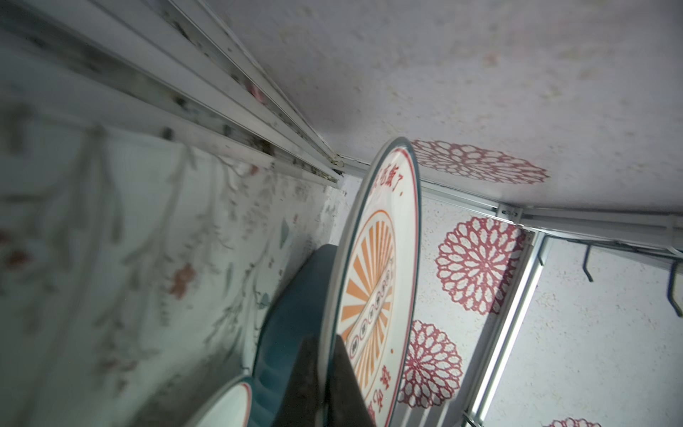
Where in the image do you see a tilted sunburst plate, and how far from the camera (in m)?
(372, 281), 0.159 m

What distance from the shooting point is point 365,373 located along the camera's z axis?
0.164 m

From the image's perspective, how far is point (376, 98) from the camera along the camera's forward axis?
0.196 metres

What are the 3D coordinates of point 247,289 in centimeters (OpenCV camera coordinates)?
(-5.2, 5.1, 16.7)

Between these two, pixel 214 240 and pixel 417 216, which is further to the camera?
pixel 417 216

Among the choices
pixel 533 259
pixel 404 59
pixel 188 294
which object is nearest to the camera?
pixel 188 294

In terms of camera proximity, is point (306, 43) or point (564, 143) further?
point (564, 143)

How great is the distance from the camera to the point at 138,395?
0.095m

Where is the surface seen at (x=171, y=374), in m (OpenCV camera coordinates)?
(-0.070, 0.071, 0.111)

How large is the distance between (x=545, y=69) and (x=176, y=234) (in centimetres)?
17.5

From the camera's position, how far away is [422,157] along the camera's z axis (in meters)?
0.340

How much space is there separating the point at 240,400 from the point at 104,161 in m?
0.184

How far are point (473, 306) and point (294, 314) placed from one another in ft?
1.684

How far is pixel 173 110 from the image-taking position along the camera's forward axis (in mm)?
105

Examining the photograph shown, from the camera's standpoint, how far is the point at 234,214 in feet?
0.413

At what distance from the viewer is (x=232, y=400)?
0.536ft

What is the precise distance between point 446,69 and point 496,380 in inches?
27.15

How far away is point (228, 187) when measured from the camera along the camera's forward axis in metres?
0.115
